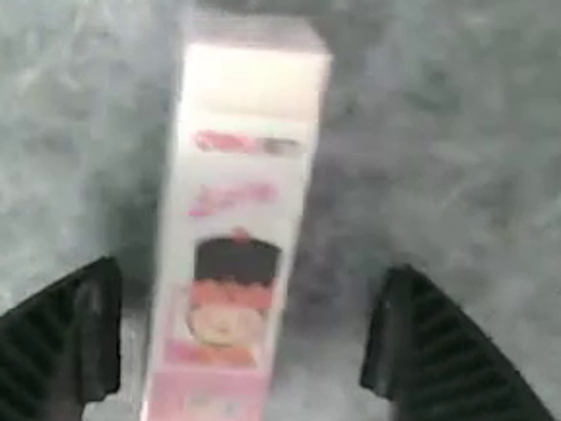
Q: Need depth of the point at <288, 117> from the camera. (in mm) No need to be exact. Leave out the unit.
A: 99
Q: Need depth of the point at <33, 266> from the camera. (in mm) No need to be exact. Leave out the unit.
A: 121
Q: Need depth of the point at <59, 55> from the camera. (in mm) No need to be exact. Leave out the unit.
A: 110
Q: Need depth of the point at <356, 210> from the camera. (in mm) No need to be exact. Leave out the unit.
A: 123
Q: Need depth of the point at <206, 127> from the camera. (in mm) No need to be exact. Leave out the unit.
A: 98
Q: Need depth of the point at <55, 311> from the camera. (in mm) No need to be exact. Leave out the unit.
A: 110
